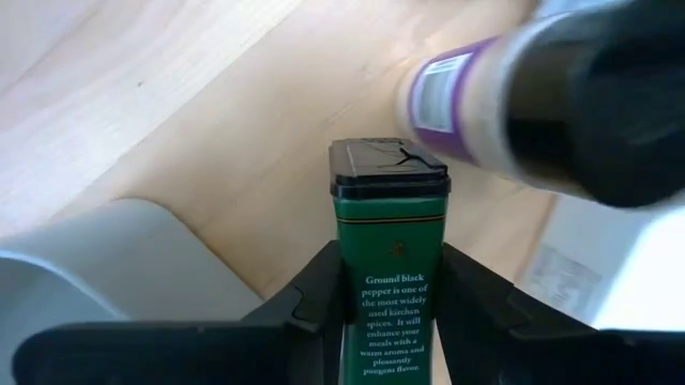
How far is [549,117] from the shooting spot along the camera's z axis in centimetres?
7.3

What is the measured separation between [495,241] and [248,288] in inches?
5.60

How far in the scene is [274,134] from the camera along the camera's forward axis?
0.17 m

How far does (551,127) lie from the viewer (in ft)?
0.24

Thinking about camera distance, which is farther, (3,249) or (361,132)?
(361,132)

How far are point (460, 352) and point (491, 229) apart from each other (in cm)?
14.2

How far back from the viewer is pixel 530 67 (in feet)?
0.26

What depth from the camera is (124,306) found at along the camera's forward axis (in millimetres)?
92

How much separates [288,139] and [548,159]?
4.67 inches

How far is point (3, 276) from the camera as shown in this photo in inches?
6.22

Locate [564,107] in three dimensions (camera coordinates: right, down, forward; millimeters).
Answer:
(45, -18, 70)

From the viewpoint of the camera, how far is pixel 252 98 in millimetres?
161

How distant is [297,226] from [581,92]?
13.9 cm

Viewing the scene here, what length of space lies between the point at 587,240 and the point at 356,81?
5.38 inches

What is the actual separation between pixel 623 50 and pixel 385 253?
63 millimetres

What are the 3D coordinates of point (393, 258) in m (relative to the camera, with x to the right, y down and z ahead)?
(0.011, 0.015, 0.084)

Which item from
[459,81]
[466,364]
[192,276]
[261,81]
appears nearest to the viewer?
[466,364]

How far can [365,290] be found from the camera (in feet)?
0.28

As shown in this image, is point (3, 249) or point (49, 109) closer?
point (3, 249)

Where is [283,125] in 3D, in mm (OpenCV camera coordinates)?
(-30, -34, 167)

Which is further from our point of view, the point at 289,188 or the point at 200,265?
the point at 289,188

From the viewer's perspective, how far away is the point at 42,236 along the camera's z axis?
9.5 cm

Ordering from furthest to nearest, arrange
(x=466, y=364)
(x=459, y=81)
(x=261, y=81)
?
1. (x=261, y=81)
2. (x=459, y=81)
3. (x=466, y=364)
